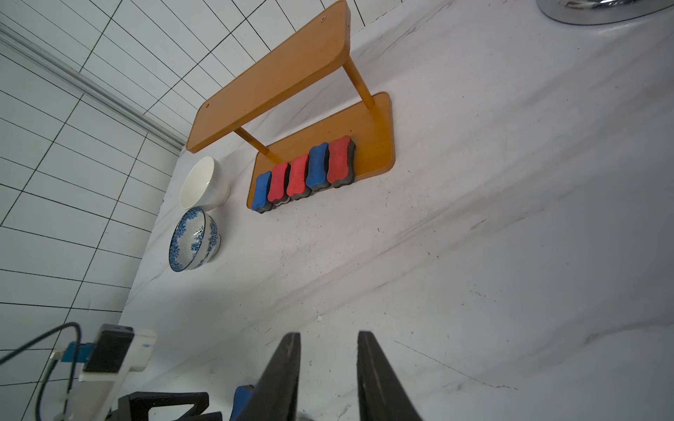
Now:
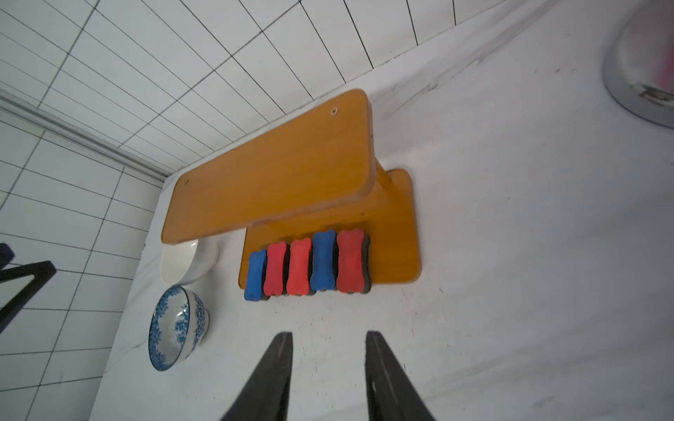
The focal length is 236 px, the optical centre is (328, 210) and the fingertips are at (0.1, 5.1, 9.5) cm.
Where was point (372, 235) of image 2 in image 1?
[357, 143]
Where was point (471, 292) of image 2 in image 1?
[431, 167]
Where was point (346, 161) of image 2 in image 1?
[328, 47]
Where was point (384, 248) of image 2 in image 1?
[366, 151]
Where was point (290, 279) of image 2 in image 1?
[290, 184]
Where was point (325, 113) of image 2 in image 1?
[316, 22]
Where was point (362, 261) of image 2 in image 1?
[348, 157]
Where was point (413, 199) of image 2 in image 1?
[391, 113]
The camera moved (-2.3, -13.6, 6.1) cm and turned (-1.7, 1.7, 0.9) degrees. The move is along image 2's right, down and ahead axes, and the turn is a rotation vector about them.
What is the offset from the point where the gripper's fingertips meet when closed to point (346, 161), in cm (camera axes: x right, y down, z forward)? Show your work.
Match in image 1: (328, 47)
Lens distortion: small, but non-square pixels can throw off triangulation
Depth by eye: about 18.4 cm
Right of the camera: about 1.4 cm
Down from the camera: about -3.6 cm
From the fingertips = (right, down, depth) - fingertips = (1.4, -3.6, 18.4) - (0.1, 5.1, 9.5) = (1.3, -8.7, 8.9) cm
Between the fingers? no
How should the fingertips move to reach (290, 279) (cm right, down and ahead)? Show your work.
Match in image 1: (290, 184)
Lens distortion: small, but non-square pixels can throw off triangulation
Depth by eye: about 31.7 cm
Right of the camera: about -5.1 cm
Down from the camera: about 8.5 cm
From the fingertips = (right, down, depth) - fingertips = (-5.1, 8.5, 31.7) - (0.1, 5.1, 9.5) = (-5.2, 3.4, 22.2) cm
Between the fingers? no
